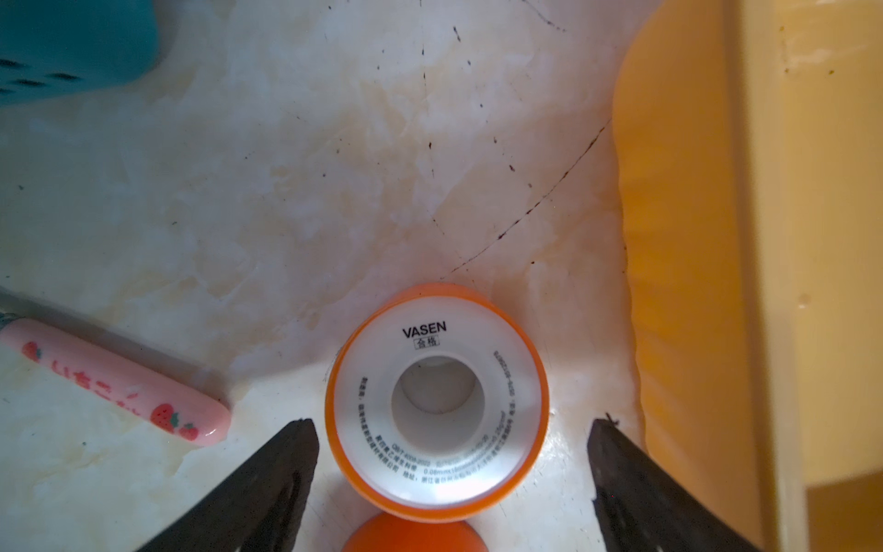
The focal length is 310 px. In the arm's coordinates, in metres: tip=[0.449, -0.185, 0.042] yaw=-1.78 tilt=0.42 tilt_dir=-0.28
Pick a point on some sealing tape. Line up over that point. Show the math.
Sealing tape: pixel (433, 466)
Where the gripper would land: (442, 402)
Offset right in the image ≈ -0.003 m
Offset up in the image ≈ -0.007 m
Image right, in the arm's axes = (cos(yaw), sin(yaw)) = (cos(-1.78), sin(-1.78)) = (-0.208, -0.978)
Image up, in the arm's axes = (-sin(yaw), cos(yaw)) = (0.978, -0.208)
Move = offset right · image right + offset up · image up = -0.003 · (-0.208, -0.978) + (-0.007) · (0.978, -0.208) = (-0.006, 0.004) m
Goal = tip + move = (0.449, -0.185) + (-0.006, 0.004) = (0.443, -0.181) m
Length of the move = √((-0.006)² + 0.004²) = 0.007 m
Lined up before the move (within 0.02 m)? 0.007 < 0.02, so yes
